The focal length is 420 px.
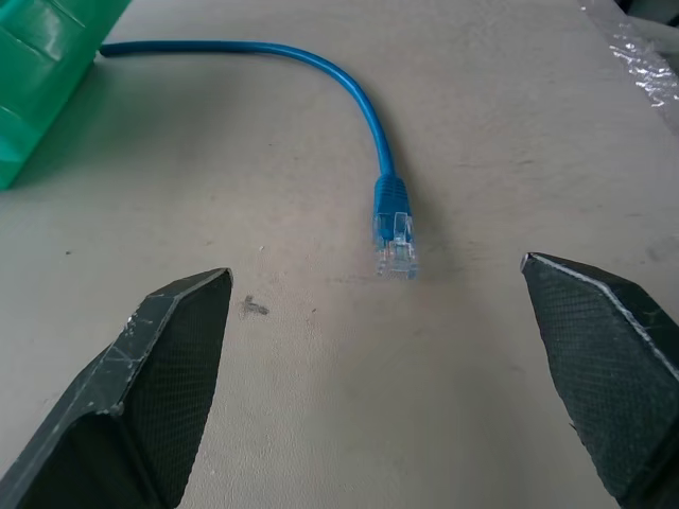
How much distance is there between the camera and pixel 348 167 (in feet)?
0.513

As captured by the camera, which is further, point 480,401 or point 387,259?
point 387,259

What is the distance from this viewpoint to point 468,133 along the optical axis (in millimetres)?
168

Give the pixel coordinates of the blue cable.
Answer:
[395,243]

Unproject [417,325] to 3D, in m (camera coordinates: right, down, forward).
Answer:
(0.021, 0.019, 0.116)

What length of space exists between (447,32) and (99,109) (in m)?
0.178

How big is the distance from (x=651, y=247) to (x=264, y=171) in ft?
0.433

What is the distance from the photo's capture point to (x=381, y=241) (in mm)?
130

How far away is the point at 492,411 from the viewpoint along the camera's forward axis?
0.097 m

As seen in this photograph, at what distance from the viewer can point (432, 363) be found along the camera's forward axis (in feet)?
0.354

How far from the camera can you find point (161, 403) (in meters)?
0.065

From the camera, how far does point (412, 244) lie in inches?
5.07

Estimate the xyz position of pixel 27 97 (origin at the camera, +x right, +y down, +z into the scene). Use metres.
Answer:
(-0.102, -0.052, 0.135)

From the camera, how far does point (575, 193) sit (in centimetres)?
14.6

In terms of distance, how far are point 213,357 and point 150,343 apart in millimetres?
29

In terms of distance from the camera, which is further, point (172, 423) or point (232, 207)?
point (232, 207)

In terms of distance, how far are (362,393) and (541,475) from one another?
42mm
